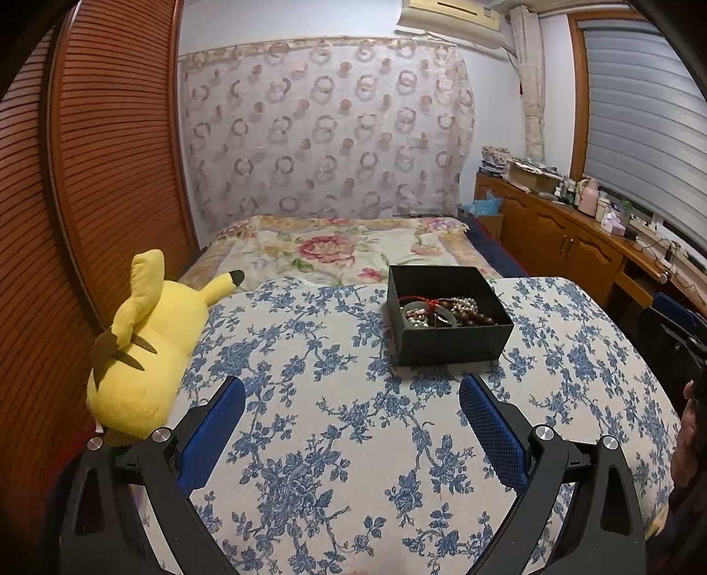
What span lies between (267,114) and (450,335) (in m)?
2.080

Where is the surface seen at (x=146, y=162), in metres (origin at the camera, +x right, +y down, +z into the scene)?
(-0.773, -0.517, 0.696)

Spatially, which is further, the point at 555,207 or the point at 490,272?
the point at 555,207

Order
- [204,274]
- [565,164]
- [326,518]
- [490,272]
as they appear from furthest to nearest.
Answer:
[565,164] → [490,272] → [204,274] → [326,518]

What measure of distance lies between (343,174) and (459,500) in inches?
83.87

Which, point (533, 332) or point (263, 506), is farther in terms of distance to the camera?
point (533, 332)

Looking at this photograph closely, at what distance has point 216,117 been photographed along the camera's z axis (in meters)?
1.523

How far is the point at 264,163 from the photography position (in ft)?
5.959

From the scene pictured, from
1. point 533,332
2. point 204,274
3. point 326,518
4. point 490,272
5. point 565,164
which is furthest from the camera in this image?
point 565,164

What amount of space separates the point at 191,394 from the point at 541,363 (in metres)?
0.421

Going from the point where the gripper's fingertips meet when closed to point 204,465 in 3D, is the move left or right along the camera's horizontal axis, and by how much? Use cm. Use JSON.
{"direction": "left", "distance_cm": 4.8}

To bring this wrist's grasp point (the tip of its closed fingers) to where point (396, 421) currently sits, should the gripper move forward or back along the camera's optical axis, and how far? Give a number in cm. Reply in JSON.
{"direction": "forward", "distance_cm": 10.6}

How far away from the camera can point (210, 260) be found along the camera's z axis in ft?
3.332

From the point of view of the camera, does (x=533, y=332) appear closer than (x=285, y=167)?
Yes

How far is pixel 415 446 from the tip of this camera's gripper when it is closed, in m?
0.138

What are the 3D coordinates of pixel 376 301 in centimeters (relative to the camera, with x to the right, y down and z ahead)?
(3.4, 0.1, 38.9)

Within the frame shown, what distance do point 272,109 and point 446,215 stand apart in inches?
65.43

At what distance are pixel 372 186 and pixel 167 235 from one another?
1.587 meters

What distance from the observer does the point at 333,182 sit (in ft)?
6.504

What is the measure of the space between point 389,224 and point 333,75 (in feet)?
4.206

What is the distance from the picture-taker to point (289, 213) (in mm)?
2076

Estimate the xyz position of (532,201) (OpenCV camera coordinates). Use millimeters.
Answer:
(1191, -663, 1430)

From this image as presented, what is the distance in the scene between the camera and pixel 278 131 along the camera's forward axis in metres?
1.690

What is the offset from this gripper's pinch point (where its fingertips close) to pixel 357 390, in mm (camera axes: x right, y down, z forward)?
(5, 56, 136)

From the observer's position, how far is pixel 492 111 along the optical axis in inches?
66.08

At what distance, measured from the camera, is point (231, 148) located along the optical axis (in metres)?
1.696

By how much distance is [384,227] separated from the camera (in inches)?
54.97
